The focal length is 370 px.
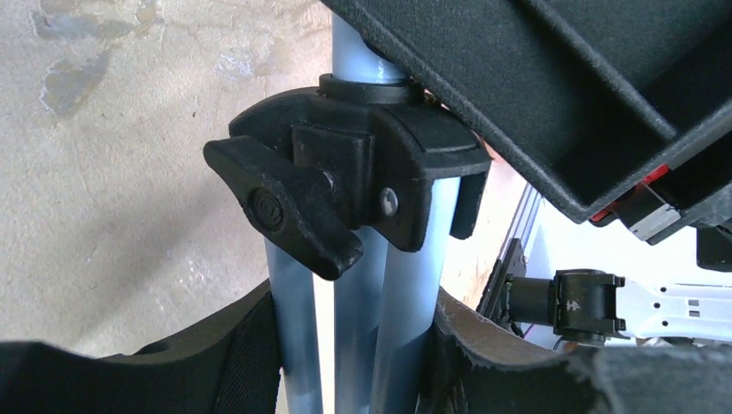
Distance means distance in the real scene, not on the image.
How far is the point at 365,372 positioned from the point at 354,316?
2.1cm

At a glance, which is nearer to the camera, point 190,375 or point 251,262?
point 190,375

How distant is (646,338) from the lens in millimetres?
396

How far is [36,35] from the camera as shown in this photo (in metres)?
0.131

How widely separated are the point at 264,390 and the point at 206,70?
0.154 m

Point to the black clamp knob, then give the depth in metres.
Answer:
(288,215), 0.074 metres

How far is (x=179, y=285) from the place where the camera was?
0.171 metres

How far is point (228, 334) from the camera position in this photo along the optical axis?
8.2 centimetres

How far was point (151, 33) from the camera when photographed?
162 millimetres

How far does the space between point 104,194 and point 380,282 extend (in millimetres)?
124

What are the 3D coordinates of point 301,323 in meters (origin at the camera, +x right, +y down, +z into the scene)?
(-0.020, 0.032, 0.105)

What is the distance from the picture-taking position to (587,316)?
1.407 ft

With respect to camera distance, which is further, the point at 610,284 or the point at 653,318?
the point at 610,284

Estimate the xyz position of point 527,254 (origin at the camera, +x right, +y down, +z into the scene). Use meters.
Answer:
(0.275, 0.078, 0.650)

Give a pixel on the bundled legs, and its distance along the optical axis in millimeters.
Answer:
(358,344), 102 millimeters

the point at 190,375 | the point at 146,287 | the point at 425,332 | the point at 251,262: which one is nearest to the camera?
the point at 190,375

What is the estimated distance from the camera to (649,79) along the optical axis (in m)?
0.074

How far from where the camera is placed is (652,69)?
0.073 m

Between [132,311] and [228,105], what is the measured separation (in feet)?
0.353
